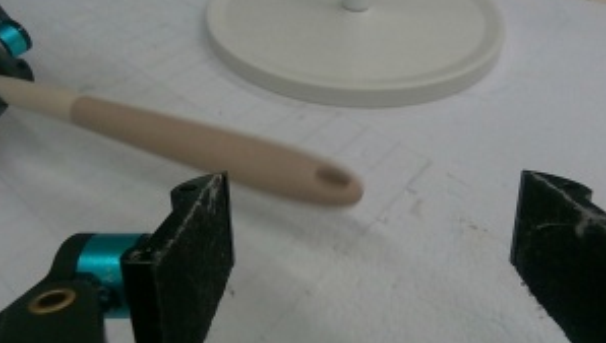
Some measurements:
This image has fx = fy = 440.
**Question:** Determine whether the spot at pixel (257, 19) is located at a distance greater than 0.7m from the camera.
**Answer:** no

**Question:** Please tell me the depth of the spot at pixel (251, 65) as seen from the camera.
**Answer:** 0.262m

**Question:** From where this photo was taken, how far away is the spot at pixel (145, 65)?
**Answer:** 0.280m

**Question:** Along the viewing direction, how far away is the spot at pixel (476, 157)?
**Answer:** 0.219m

